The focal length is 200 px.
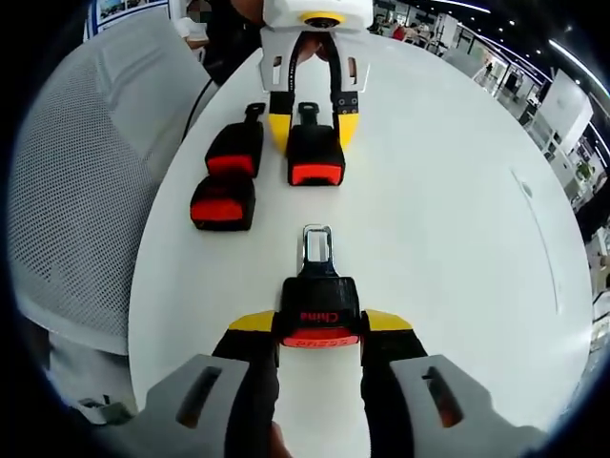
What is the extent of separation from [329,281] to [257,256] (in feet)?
0.194

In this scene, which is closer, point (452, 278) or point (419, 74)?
point (452, 278)

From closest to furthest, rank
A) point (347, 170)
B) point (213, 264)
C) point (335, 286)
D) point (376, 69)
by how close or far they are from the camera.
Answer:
point (335, 286) → point (213, 264) → point (347, 170) → point (376, 69)

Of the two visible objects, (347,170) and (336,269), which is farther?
(347,170)

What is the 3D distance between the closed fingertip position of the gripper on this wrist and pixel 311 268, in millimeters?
37

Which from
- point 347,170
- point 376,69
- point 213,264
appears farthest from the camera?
point 376,69

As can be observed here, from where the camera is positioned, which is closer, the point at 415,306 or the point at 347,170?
the point at 415,306

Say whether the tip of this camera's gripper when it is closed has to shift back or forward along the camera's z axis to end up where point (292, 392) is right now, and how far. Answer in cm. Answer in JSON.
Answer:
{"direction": "back", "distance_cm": 2.2}

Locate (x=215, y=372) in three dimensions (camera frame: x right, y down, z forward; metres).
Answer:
(-0.034, 0.051, 0.052)

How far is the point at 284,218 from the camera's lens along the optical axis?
6.59 inches

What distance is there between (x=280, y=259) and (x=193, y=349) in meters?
0.100

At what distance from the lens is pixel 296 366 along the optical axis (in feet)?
0.370

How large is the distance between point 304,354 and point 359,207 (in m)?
0.129

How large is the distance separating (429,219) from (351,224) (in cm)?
8.4

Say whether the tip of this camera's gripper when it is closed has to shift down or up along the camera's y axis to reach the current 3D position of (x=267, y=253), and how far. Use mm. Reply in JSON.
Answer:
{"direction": "up", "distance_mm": 43}

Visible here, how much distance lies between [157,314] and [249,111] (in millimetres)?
262

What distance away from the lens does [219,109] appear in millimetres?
255

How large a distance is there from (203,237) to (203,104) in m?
0.273

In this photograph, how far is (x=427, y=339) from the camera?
0.404 feet

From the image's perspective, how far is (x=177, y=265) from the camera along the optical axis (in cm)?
14.0

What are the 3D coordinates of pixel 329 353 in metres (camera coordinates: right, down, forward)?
(0.012, 0.085, 0.119)

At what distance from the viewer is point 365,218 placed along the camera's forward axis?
17.2 cm

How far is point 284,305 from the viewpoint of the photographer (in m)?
0.118

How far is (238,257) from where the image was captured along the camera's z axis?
14.9 centimetres

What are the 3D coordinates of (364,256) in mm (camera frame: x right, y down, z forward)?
(42, 22, 155)

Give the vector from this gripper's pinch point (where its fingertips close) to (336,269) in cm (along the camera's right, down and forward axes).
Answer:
(1.5, -3.1, 2.3)

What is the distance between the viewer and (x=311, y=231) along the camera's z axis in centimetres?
15.4
